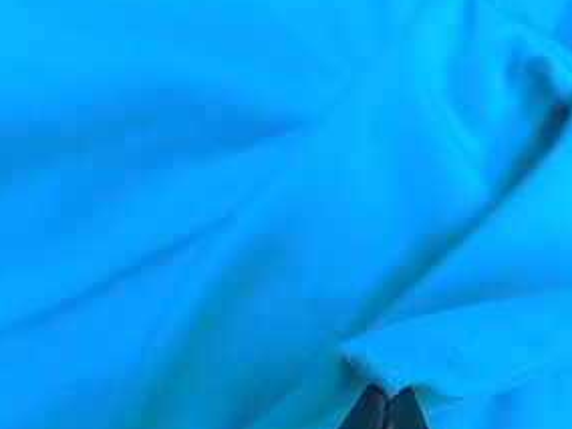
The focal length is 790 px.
Operator: Depth to pixel <93, 204>, please. Report lengths in meters. Round it.
Robot: Approx. 0.20 m.
Operator: From this vantage point, how far off is pixel <516, 266>? Report lengths in meters. Round it.
Robot: Approx. 0.22 m.
Operator: Straight-line distance, pixel <47, 11> to pixel <214, 313>? Report lengths in meters. Round it.
Robot: Approx. 0.08 m.
